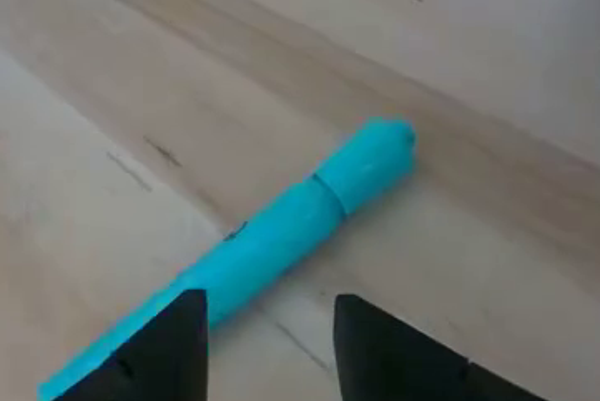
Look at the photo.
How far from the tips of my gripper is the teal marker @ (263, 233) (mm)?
36 mm.
